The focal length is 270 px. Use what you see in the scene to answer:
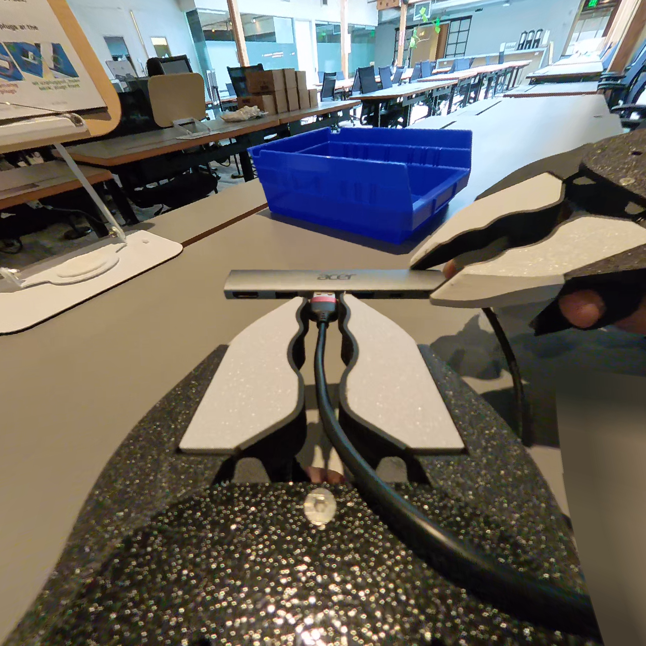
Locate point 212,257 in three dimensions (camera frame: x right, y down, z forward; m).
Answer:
(-0.160, -0.095, 0.391)

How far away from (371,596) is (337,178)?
39.9 cm

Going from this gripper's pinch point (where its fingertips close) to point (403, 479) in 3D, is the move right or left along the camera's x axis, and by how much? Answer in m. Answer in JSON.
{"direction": "right", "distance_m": 0.017}

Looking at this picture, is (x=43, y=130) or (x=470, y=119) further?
(x=470, y=119)

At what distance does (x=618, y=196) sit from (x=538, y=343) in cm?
12.9

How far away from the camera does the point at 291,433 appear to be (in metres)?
0.071

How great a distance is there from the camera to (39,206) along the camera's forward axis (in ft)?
4.064

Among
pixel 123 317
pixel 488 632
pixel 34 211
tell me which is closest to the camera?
pixel 488 632

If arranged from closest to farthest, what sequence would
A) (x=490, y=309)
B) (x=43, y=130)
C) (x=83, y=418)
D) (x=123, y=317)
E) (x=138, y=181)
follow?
(x=83, y=418) < (x=490, y=309) < (x=123, y=317) < (x=43, y=130) < (x=138, y=181)

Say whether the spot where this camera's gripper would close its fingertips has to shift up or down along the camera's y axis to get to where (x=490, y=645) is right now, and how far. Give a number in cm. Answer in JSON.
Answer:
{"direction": "down", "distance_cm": 5.3}

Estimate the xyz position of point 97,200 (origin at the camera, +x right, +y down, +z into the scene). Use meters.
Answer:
(-0.333, -0.180, 0.400)

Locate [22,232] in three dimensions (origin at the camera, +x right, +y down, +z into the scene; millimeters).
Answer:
(-1362, -408, 1229)

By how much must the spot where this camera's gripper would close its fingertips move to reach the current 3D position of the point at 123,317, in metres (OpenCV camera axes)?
(-0.221, 0.003, 0.157)

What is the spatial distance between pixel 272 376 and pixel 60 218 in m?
1.706

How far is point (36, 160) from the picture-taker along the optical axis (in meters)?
2.536

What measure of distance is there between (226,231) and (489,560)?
1.613ft

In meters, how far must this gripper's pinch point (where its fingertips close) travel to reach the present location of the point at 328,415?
0.076

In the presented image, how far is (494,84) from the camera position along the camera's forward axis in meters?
4.880

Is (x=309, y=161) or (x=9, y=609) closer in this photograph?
(x=9, y=609)

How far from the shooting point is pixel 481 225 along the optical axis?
5.89 inches

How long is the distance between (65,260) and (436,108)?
5828mm

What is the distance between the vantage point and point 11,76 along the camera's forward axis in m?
0.310

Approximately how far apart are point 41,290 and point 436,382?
0.481 metres

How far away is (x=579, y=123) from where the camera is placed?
3.305 ft

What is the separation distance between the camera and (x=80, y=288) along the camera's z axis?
344 mm

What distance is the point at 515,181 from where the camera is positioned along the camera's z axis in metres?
0.160

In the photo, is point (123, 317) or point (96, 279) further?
point (96, 279)
